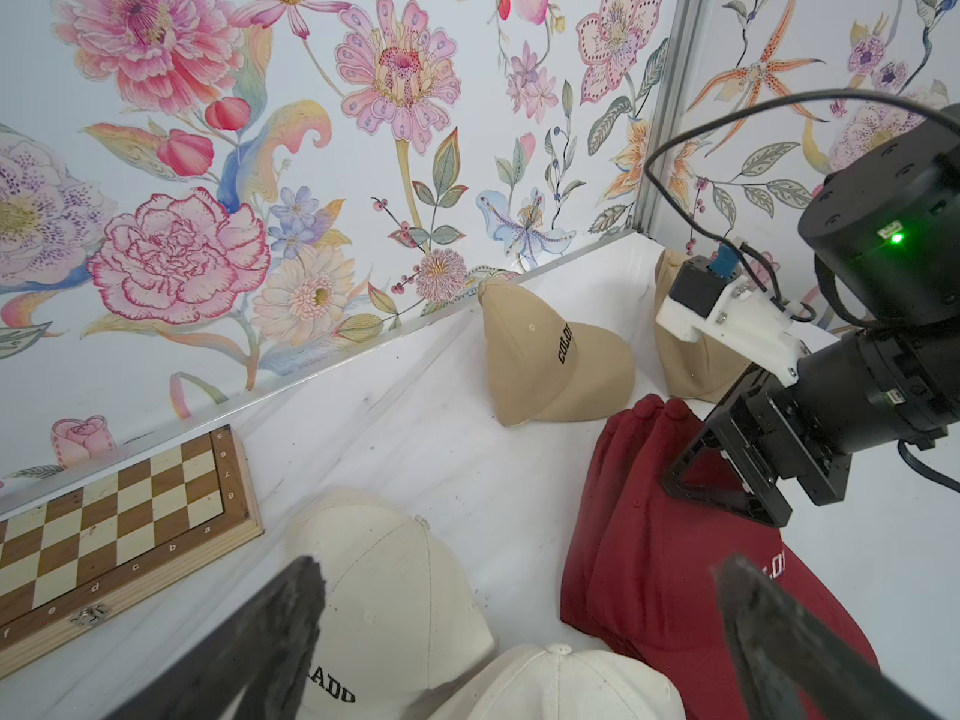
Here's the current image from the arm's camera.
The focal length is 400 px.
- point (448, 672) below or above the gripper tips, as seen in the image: below
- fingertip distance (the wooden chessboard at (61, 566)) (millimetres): 448
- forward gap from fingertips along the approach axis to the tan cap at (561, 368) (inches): 13.9
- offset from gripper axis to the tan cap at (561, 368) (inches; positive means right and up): (+1.8, -5.7)
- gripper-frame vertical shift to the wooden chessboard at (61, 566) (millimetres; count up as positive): -202
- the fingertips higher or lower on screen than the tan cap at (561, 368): lower
